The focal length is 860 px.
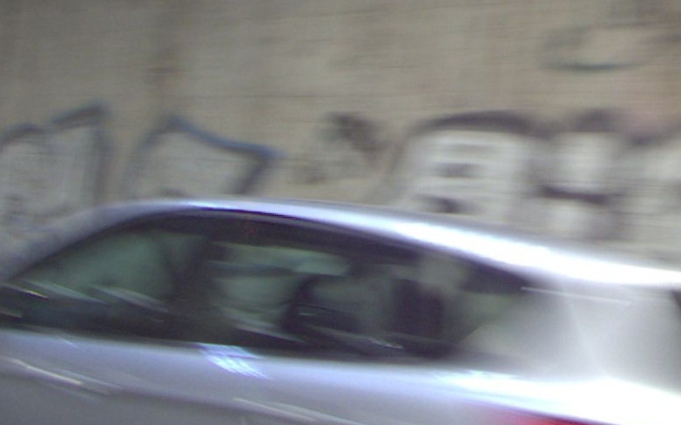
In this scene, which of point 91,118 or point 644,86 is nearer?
point 644,86

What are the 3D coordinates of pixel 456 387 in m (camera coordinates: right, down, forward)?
(0.52, 0.76, 3.82)

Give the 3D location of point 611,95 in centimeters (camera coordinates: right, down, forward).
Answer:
(148, -63, 459)

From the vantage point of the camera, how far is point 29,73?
8.87 meters

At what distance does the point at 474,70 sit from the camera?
17.4 ft

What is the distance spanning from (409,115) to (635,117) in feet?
5.24

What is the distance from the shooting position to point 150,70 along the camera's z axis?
757cm

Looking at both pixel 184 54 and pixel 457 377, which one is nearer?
pixel 457 377

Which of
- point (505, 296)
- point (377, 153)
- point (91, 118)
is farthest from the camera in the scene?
point (91, 118)

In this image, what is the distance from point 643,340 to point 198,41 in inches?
228

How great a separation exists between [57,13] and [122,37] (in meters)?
1.06

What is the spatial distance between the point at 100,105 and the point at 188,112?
1184 mm

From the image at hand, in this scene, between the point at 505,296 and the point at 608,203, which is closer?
the point at 505,296

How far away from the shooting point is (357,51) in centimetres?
598

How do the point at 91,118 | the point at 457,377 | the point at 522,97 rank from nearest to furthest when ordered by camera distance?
the point at 457,377
the point at 522,97
the point at 91,118

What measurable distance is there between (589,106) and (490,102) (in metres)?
0.70

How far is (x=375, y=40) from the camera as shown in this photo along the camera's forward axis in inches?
232

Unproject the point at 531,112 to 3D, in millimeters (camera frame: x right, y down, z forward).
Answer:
(1112, -569, 4972)

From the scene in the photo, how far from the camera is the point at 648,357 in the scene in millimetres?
1917

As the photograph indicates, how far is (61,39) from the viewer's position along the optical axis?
858 centimetres

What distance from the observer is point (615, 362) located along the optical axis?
194 centimetres

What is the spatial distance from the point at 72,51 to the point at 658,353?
7358mm

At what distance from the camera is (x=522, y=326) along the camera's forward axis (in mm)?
2001
